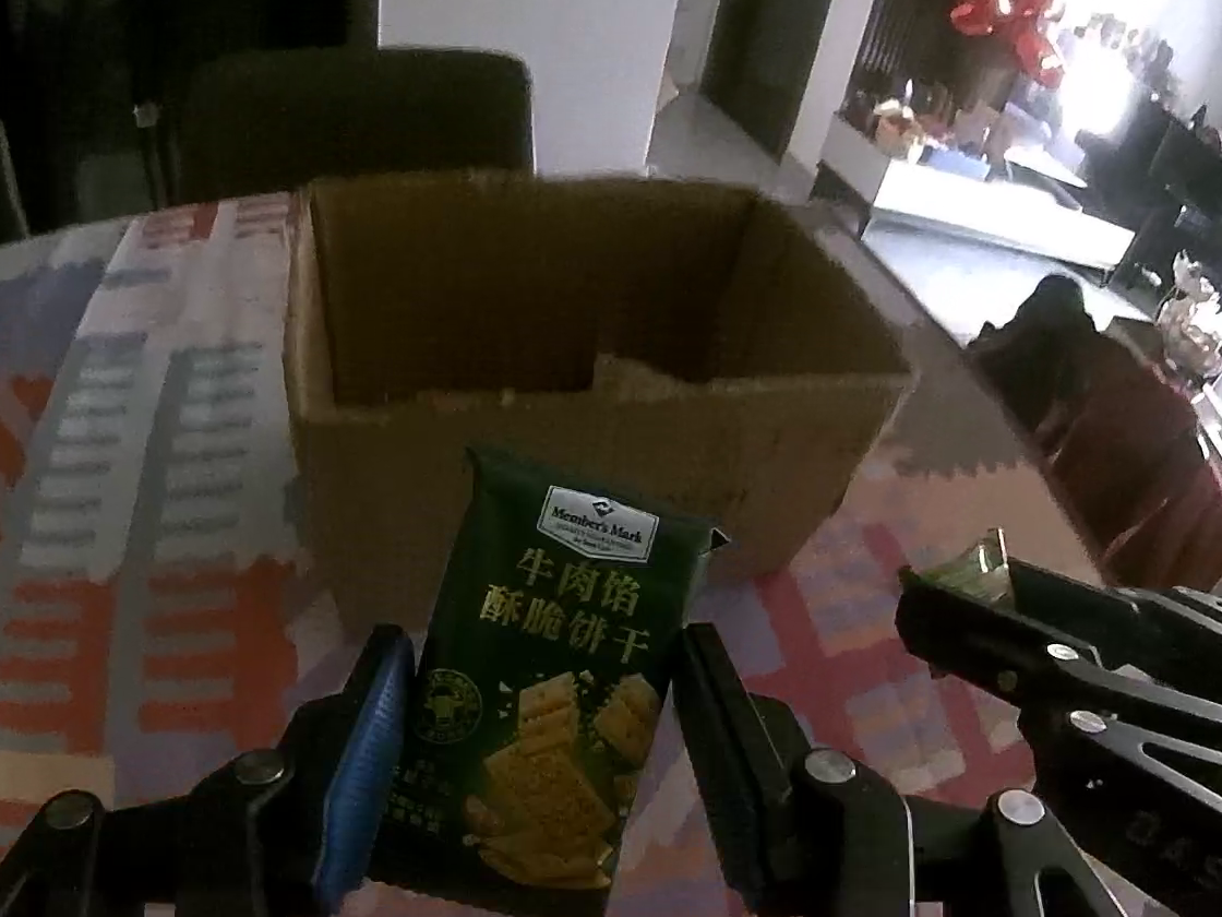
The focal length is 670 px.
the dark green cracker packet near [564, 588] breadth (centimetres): 4.3
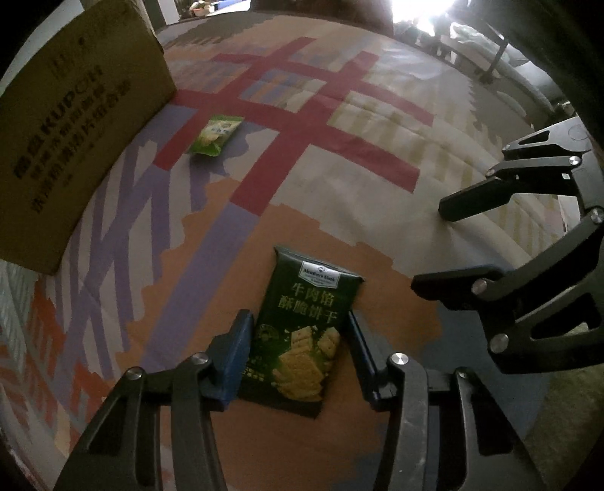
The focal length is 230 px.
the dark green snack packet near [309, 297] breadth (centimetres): 4.3
